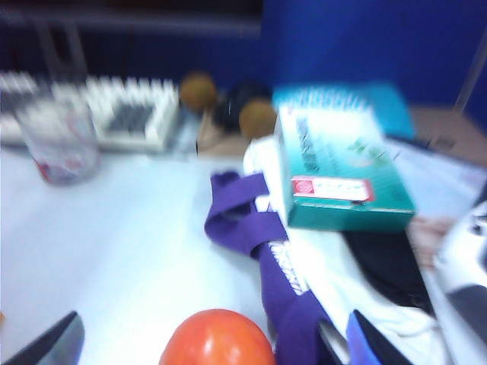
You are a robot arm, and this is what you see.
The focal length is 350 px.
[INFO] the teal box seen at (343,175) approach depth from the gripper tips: 212 millimetres
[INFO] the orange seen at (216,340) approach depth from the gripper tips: 69 millimetres
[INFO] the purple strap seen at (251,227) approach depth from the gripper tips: 183 millimetres
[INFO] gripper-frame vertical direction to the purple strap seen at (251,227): down
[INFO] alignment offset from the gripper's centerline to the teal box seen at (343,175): right: 92 millimetres / down: 79 millimetres
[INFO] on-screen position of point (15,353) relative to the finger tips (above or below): below
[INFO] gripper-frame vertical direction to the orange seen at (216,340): down
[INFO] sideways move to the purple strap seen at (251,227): right: 8 millimetres
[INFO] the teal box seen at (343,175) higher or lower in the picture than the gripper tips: higher
